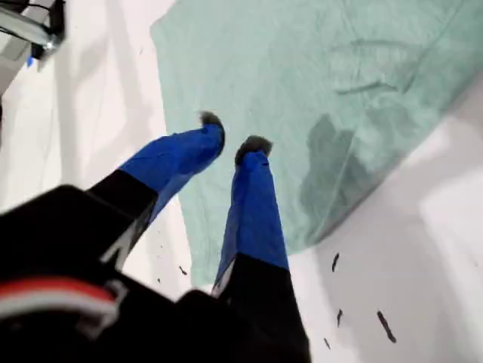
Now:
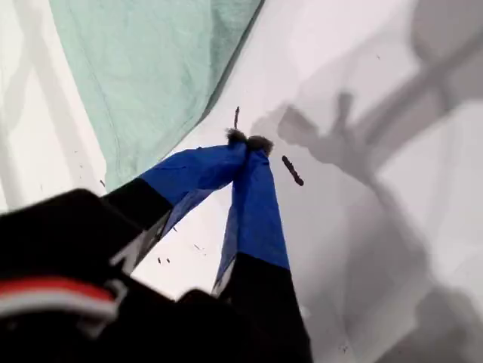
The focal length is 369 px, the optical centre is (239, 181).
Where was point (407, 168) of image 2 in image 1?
out of view
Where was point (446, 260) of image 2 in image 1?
out of view
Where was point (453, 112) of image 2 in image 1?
out of view
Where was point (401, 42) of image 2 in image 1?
out of view
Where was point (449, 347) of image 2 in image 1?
out of view
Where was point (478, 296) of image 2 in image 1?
out of view
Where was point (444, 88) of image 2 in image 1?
out of view
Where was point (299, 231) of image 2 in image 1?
out of view
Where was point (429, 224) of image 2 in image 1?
out of view
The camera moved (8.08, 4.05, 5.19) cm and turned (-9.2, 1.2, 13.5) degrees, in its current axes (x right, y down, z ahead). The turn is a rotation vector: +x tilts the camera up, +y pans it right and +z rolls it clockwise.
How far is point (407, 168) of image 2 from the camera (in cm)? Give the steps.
Same point in image 1: out of view, so can't triangulate
Depth by eye: about 14.8 cm
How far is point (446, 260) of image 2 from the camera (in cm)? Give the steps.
Same point in image 1: out of view, so can't triangulate
Depth by eye: about 14.5 cm
